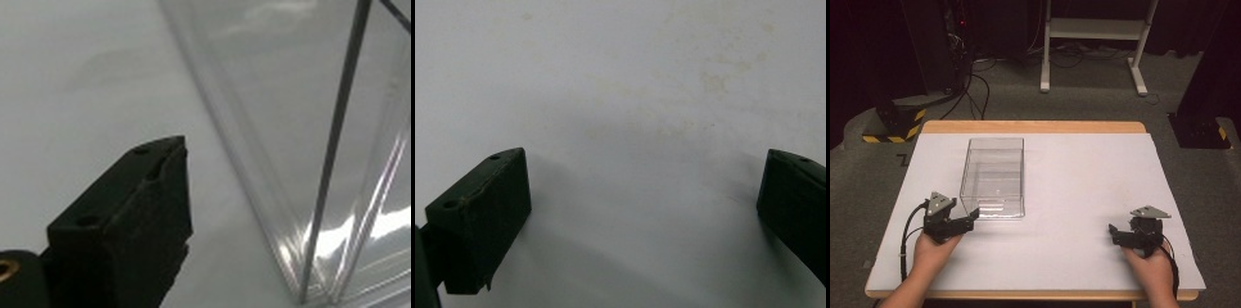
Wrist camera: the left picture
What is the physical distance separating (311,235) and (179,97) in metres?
0.106

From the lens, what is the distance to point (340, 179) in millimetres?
87

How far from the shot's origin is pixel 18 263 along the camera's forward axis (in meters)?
0.072

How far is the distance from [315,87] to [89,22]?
17.4cm

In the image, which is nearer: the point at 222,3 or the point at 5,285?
the point at 5,285

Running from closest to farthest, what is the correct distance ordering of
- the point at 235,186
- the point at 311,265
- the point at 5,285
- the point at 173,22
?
the point at 5,285, the point at 311,265, the point at 235,186, the point at 173,22

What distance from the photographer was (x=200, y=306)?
0.144m

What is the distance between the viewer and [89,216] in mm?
74

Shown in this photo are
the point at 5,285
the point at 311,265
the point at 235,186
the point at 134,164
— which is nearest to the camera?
the point at 5,285

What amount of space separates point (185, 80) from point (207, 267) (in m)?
0.086

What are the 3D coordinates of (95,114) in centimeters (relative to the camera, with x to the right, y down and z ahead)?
(-4.1, -1.5, 19.5)

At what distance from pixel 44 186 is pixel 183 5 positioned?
84mm

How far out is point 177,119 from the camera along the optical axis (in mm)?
191

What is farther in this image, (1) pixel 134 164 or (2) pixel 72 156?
(2) pixel 72 156

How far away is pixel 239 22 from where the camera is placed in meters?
0.121

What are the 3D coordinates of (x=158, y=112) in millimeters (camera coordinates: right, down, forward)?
(-18, -16, 194)

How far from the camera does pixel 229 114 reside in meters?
0.168

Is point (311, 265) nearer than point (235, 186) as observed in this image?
Yes

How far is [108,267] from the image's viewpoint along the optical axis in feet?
0.236

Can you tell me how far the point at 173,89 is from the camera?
0.662 ft

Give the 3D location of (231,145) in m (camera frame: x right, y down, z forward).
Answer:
(0.010, -0.003, 0.178)

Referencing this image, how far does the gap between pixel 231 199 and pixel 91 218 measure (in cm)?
9.6

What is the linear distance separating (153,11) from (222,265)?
13.7cm
